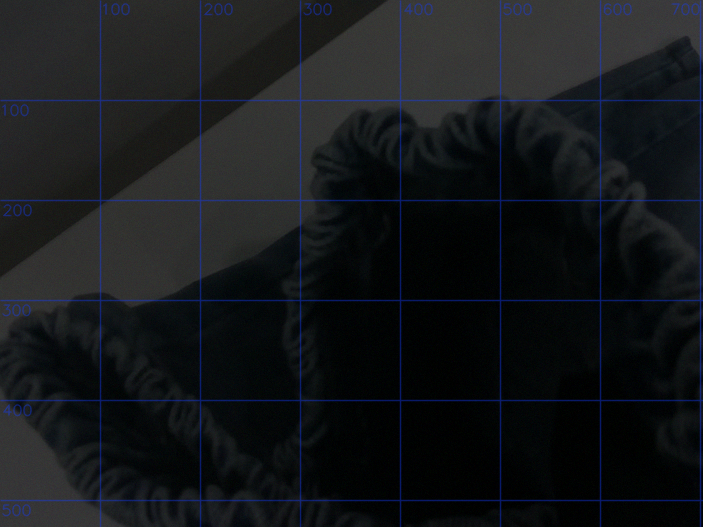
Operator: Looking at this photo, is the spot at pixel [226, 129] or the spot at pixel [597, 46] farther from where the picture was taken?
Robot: The spot at pixel [597, 46] is further.
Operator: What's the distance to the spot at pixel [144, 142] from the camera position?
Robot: Maybe 0.366 m.
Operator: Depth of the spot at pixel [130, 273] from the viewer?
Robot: That's 0.342 m.
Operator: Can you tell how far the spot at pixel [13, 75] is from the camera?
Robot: Close to 0.359 m.
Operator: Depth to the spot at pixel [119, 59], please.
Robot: It's roughly 0.376 m from the lens.
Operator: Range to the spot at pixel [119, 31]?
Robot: 0.377 m or so.
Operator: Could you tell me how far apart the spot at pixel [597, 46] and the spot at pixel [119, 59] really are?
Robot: About 0.289 m apart.
